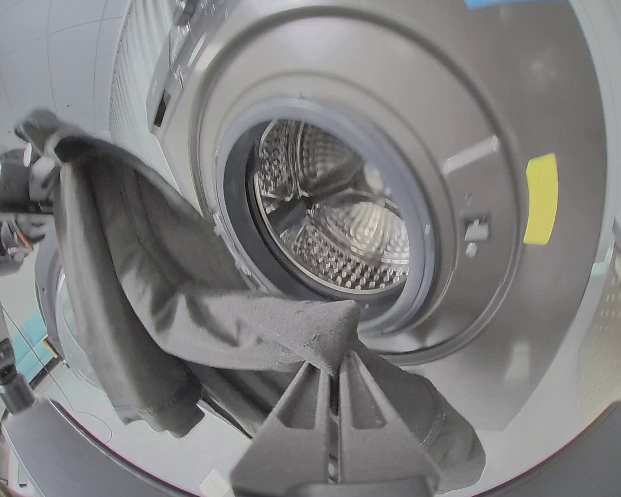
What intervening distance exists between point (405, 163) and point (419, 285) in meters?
0.115

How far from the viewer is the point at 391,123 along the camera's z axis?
0.126 m

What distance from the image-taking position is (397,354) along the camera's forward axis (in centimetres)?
25.6

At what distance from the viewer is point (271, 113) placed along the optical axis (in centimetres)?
17.4

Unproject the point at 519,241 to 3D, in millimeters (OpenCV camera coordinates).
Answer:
(146, -3, 103)

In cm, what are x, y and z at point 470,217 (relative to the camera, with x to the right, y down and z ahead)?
(11.6, -2.2, 12.3)

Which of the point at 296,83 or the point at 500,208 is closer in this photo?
the point at 500,208

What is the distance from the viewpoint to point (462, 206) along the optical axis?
4.84 inches

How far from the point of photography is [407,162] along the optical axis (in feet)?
0.435

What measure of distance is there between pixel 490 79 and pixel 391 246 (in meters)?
0.453

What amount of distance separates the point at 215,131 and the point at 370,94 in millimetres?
219

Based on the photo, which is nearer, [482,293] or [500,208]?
[500,208]

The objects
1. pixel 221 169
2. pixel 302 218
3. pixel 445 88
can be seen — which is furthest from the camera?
pixel 302 218

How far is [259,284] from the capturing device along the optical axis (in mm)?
409

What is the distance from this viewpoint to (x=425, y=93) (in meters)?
0.098

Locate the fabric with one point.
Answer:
(186, 277)

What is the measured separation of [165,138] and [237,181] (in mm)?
202

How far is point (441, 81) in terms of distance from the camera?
87 mm
